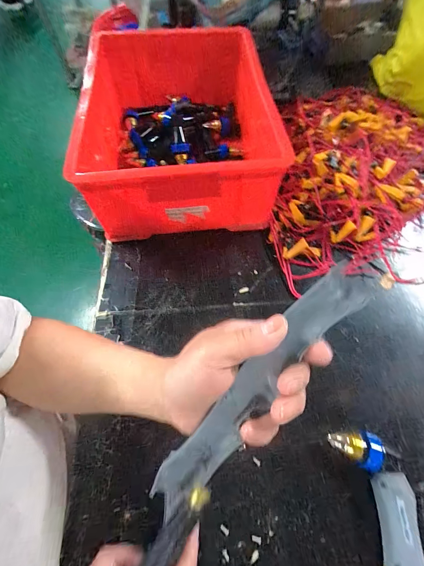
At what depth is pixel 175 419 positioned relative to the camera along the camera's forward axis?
219 mm

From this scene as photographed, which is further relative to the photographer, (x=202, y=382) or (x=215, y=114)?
(x=215, y=114)

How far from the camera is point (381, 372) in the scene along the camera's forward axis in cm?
37.3

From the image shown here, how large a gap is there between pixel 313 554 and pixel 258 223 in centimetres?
44.1

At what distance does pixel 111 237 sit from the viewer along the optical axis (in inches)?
18.17

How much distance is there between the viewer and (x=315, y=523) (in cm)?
29.8

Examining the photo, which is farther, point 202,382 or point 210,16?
point 210,16

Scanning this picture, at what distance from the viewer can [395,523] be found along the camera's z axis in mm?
272

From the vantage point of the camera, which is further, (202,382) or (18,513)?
(18,513)

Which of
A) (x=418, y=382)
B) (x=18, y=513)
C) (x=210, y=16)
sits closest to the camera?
(x=18, y=513)

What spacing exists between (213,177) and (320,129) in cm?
29.7

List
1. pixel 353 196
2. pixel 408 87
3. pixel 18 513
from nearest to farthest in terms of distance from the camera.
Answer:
pixel 18 513 → pixel 353 196 → pixel 408 87

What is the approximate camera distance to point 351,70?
2.557 ft

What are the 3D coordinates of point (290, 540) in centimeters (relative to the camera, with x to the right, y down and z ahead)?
(8.5, 27.8, 29.3)

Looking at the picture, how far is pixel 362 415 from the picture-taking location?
347 millimetres

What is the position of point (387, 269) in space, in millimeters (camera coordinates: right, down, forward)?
(289, -22, 445)

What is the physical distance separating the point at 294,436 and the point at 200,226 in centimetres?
34.0

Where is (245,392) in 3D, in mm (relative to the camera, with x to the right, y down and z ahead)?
(27, 89, 219)

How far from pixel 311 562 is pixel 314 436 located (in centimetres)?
11.8

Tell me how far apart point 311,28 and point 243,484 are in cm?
102.0

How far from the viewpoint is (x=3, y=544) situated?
22.5 cm

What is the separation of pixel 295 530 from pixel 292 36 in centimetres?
96.8

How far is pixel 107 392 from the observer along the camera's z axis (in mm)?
244
